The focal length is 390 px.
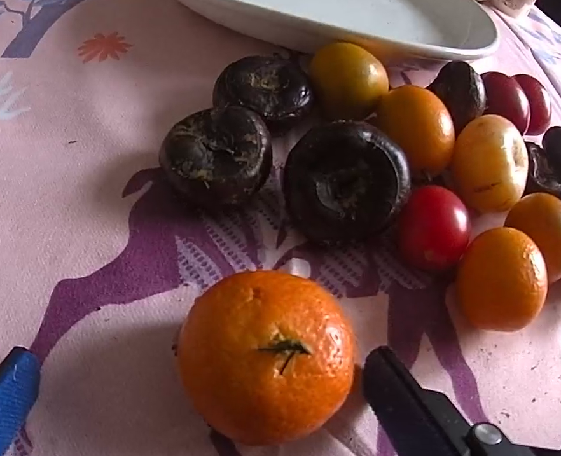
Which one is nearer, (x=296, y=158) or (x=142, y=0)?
(x=296, y=158)

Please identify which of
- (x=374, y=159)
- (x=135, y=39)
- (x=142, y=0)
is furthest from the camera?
(x=142, y=0)

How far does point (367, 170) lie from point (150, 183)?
0.263ft

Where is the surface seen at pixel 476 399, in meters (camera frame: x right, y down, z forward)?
(0.071, 0.057, 0.115)

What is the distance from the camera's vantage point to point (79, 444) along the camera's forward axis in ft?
0.285

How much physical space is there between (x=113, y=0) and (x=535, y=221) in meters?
0.287

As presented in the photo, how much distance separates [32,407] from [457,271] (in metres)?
0.147

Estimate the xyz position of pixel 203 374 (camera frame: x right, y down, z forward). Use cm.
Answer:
(-1.6, 3.2, 8.1)

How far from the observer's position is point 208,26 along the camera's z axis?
215 mm

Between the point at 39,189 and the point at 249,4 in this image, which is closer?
the point at 39,189

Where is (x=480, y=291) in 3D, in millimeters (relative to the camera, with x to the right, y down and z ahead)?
(68, 20, 118)

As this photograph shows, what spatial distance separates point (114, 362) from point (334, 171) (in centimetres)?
9.3

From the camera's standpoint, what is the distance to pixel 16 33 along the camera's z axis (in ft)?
0.648

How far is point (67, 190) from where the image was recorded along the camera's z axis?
0.135 metres

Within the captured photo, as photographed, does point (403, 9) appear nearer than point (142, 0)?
No

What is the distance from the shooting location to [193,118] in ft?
0.453

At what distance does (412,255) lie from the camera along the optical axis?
13.3cm

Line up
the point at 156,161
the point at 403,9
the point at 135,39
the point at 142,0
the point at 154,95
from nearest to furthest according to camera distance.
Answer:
the point at 156,161
the point at 154,95
the point at 135,39
the point at 142,0
the point at 403,9

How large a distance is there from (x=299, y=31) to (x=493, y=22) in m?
0.174

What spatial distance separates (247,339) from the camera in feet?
0.265

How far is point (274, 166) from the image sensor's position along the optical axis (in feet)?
0.519

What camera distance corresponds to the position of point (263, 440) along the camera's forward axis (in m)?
0.082

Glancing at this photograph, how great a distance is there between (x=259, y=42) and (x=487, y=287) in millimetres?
176
